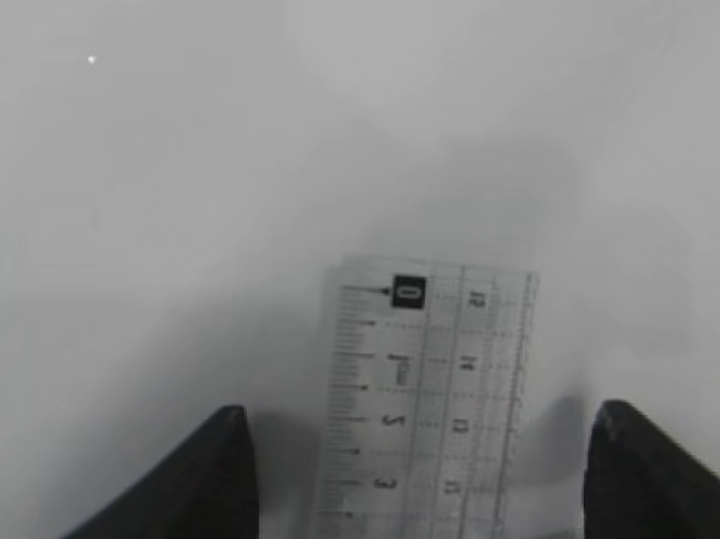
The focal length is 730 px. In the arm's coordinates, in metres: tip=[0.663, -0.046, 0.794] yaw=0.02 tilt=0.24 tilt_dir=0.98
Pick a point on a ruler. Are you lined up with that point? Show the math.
Ruler: at (430, 436)
Where the gripper would land: (415, 420)
Error right in the picture ≈ 0.003 m
Error up in the picture ≈ -0.003 m
Picture right, in the arm's axes = (cos(yaw), sin(yaw)) = (cos(0.02), sin(0.02)) = (1.000, 0.020)
Picture up, in the arm's axes = (-sin(yaw), cos(yaw)) = (-0.020, 1.000)
Move = error right × picture right + error up × picture up = 0.003 × (1.000, 0.020) + (-0.003) × (-0.020, 1.000) = (0.003, -0.003) m
Target = tip + move = (0.663, -0.046) + (0.003, -0.003) = (0.666, -0.049) m
Distance to move = √(0.003² + (-0.003)²) = 0.004 m
Lined up (within 0.02 m)? 0.004 < 0.02, so yes
